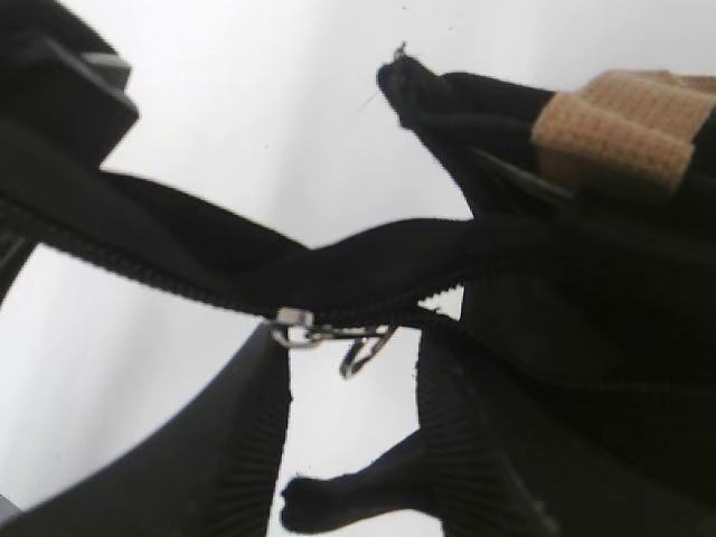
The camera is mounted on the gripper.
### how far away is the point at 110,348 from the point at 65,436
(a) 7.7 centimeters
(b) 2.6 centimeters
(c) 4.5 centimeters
a

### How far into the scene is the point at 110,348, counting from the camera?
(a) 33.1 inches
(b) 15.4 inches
b

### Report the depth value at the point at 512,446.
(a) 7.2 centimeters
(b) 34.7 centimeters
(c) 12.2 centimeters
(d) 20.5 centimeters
a

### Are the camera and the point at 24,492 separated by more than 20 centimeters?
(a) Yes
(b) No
a

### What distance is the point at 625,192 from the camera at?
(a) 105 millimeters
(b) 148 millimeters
a

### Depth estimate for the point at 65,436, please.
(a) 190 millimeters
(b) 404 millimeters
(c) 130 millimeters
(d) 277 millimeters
b

